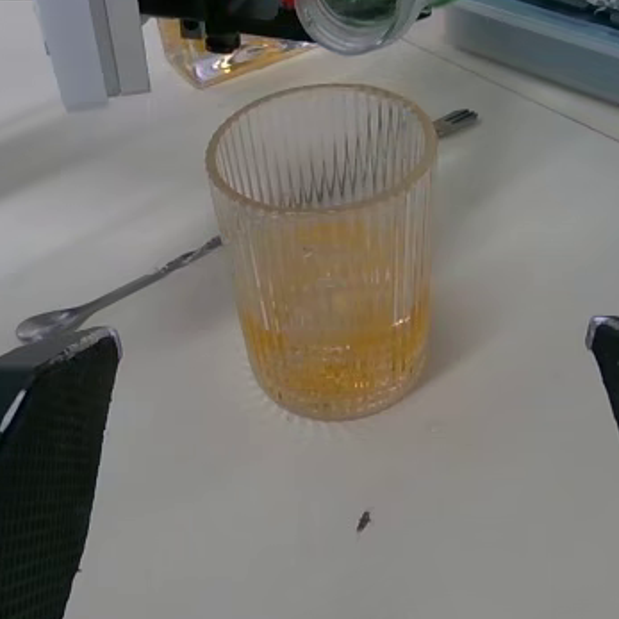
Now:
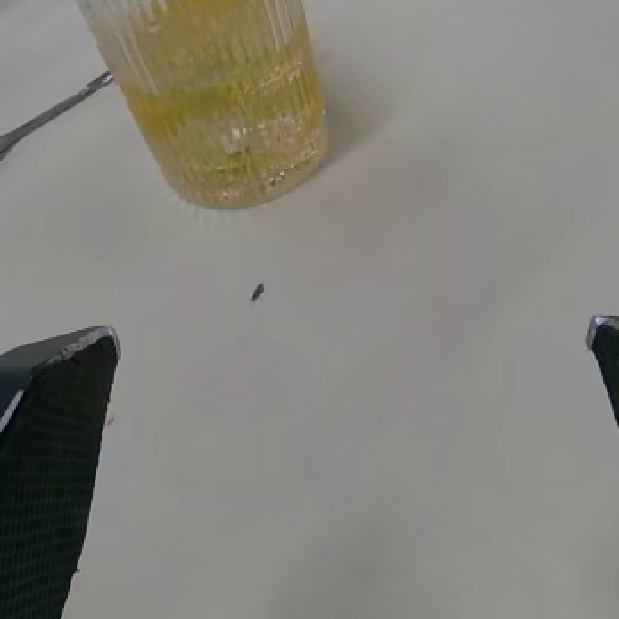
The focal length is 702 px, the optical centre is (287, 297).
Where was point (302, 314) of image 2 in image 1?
[406, 551]
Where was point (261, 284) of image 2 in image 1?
[363, 515]
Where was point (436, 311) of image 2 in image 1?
[553, 563]
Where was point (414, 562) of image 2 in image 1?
out of view
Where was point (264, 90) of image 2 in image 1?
[383, 312]
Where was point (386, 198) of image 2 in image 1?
[486, 425]
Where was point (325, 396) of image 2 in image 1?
out of view
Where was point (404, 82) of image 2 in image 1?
[494, 300]
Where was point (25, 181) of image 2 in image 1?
hidden
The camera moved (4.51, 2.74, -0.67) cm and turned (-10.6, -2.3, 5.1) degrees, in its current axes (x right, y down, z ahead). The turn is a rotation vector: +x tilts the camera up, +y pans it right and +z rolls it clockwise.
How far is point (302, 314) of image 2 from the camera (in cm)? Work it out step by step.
Same point in image 1: (406, 551)
Lens distortion: small
Without the rotation = (406, 551) rotated by (10.6, 2.3, -5.1) degrees = (445, 401)
Disparity in x = 445 - 302 = 143 px
Pixels from centre = 445 - 287 = 158 px
Depth = (focal length · move right - pixels from centre · move ahead) / disparity = (702 · 4.51 - 158 · (-0.67)) / 143 = (3166.02 - (-105.86)) / 143 = 3271.88 / 143 = 22.9 cm
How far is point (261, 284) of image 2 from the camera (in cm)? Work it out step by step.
Same point in image 1: (363, 515)
Lens distortion: small
Without the rotation = (363, 515) rotated by (10.6, 2.3, -5.1) degrees = (401, 371)
Disparity in x = 401 - 261 = 140 px
Pixels from centre = 401 - 287 = 114 px
Depth = (focal length · move right - pixels from centre · move ahead) / disparity = (702 · 4.51 - 114 · (-0.67)) / 140 = (3166.02 - (-76.38)) / 140 = 3242.4 / 140 = 23.2 cm
